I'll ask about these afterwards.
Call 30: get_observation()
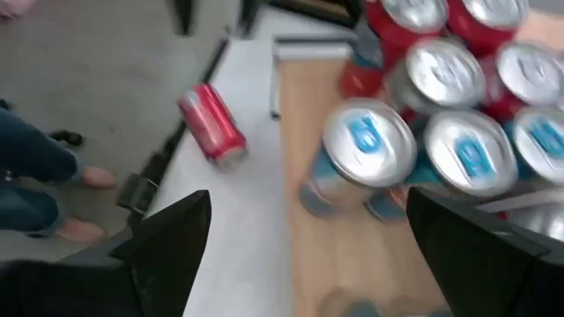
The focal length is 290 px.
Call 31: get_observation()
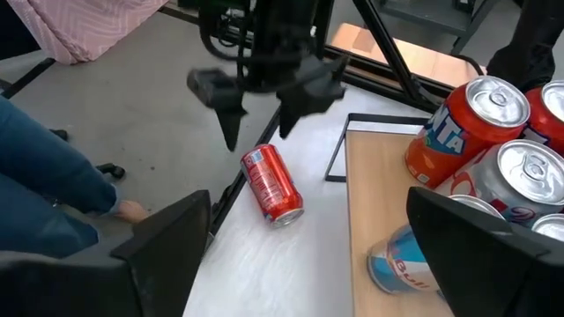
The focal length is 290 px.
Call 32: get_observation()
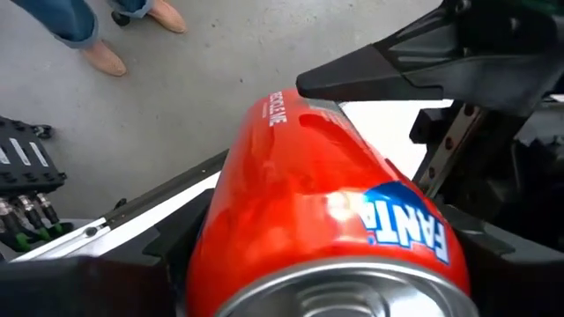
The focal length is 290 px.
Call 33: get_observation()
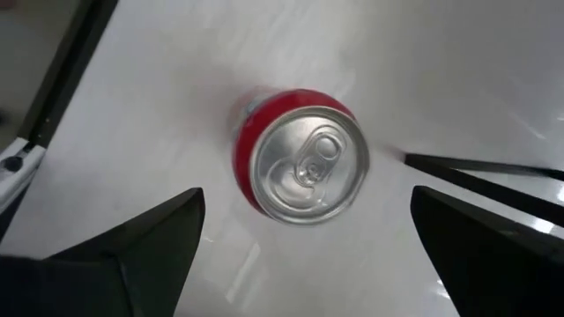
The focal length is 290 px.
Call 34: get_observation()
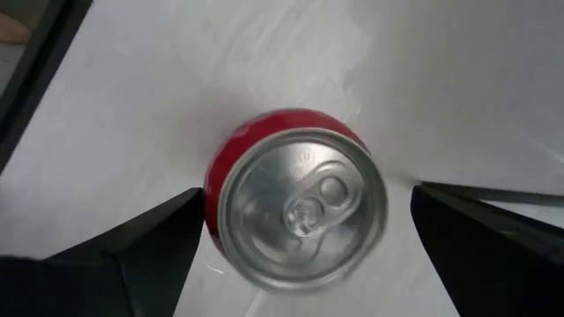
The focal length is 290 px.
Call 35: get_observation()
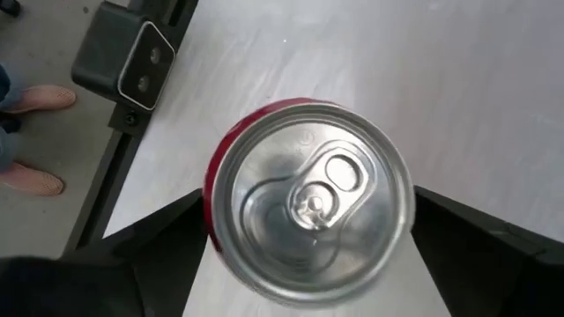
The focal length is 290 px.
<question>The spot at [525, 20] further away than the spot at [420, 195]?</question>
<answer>yes</answer>
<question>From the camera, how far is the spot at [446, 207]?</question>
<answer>87mm</answer>
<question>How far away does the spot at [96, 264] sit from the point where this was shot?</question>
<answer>52mm</answer>
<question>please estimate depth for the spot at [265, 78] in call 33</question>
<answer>228mm</answer>
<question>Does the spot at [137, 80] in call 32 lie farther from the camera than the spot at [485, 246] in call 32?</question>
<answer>yes</answer>
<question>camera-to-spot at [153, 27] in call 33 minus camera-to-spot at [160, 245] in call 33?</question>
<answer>129mm</answer>
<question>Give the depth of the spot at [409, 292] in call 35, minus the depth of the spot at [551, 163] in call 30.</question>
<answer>35mm</answer>
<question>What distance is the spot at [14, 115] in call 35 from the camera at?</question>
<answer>963mm</answer>
